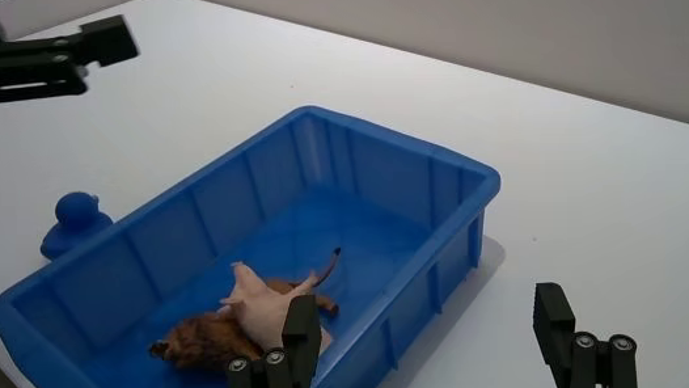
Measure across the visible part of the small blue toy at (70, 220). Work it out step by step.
Actual size ≈ 4.3 cm
Opposite edges: (45, 236), (97, 204)
Size in the image = √((97 − 45)² + (236 − 204)²) = 61 px
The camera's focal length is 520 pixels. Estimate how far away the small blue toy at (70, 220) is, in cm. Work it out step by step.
Distance = focal length × actual size / size in the image = 520 × 4.3 / 61 = 36.7 cm
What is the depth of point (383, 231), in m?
0.393
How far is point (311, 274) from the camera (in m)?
0.341
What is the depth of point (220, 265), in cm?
36.8
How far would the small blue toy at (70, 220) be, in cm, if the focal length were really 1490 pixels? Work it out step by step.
Distance = focal length × actual size / size in the image = 1490 × 4.3 / 61 = 105.0 cm
